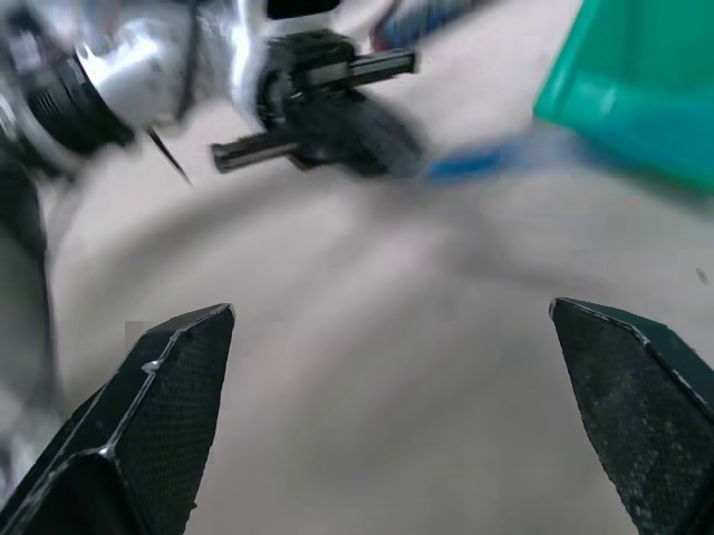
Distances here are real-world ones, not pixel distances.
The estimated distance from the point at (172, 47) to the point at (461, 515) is 26cm.
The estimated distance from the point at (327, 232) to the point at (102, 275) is 18cm.
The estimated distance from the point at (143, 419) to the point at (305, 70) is 18cm.
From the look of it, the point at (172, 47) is 24cm from the camera.
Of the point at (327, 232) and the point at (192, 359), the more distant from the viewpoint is the point at (327, 232).
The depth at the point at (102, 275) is 32cm.
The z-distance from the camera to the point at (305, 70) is 20cm.
